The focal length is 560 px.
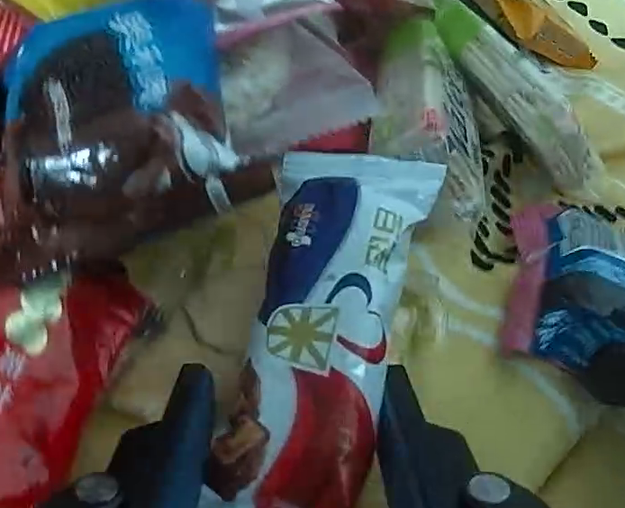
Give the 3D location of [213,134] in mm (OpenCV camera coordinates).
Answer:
(-20, -25, 112)

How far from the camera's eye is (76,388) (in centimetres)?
11.4

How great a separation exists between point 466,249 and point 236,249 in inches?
2.88

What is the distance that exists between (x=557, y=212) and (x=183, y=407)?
4.64 inches

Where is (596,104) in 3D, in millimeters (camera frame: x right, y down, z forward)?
(137, -71, 234)

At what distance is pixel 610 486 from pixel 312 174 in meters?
0.131

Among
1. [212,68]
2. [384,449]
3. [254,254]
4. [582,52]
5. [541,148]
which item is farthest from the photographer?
[582,52]

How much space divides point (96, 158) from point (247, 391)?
56 mm

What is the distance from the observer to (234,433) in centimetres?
10.2

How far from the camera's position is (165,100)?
109 millimetres

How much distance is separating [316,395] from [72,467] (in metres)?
0.059

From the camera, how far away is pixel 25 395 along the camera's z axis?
4.10 inches

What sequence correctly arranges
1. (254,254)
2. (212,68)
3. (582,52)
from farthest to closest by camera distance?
(582,52) → (254,254) → (212,68)

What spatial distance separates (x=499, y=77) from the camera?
19.1 centimetres

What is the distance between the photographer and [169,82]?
0.365 ft

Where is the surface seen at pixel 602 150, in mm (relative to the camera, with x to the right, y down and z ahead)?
(122, -43, 207)

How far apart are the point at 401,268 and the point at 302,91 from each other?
0.194 feet

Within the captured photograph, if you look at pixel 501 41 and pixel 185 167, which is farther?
pixel 501 41

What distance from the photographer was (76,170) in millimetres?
104

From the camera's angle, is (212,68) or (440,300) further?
(440,300)

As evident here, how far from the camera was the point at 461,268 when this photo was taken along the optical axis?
166 millimetres

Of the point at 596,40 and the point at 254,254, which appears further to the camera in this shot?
the point at 596,40

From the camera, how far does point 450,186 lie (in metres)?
0.155
